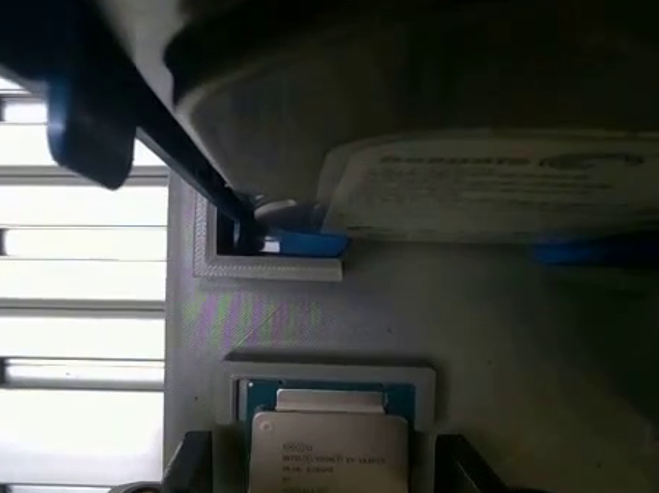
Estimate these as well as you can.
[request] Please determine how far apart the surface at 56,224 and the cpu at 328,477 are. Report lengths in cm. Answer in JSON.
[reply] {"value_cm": 10.8}
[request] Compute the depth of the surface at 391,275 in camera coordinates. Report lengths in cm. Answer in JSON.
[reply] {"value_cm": 16.5}
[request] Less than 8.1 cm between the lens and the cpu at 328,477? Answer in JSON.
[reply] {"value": false}
